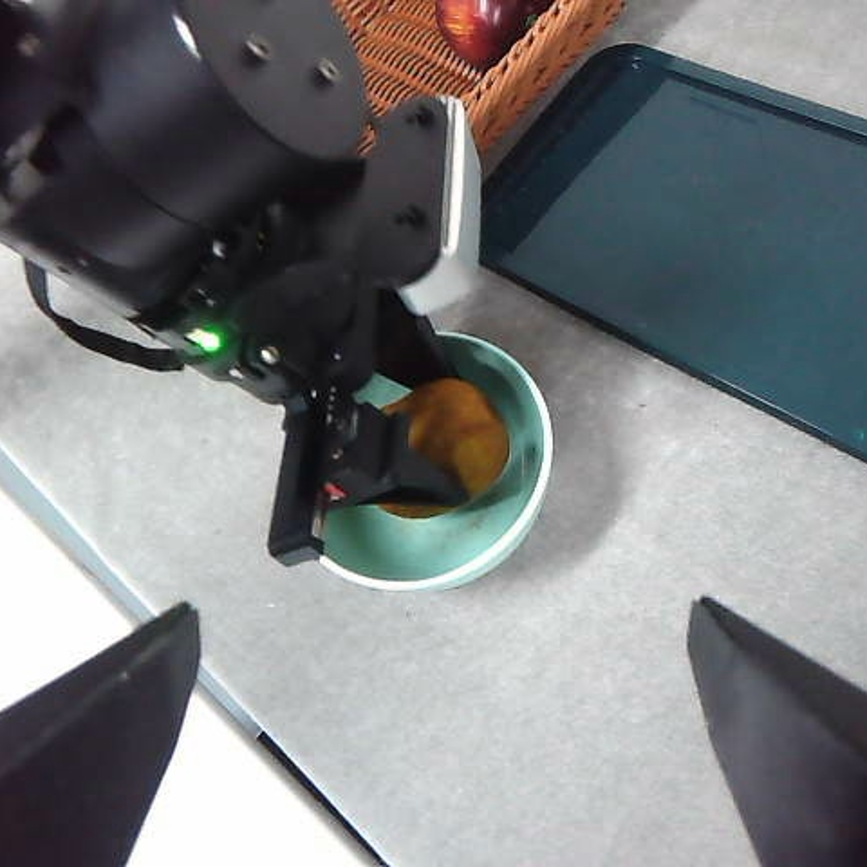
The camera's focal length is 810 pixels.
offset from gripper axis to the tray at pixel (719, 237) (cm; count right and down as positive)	(+13.7, -1.5)
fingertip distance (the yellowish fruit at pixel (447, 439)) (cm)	21.1
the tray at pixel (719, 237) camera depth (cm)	40.8
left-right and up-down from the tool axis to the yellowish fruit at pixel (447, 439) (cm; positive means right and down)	(+0.1, +5.1)
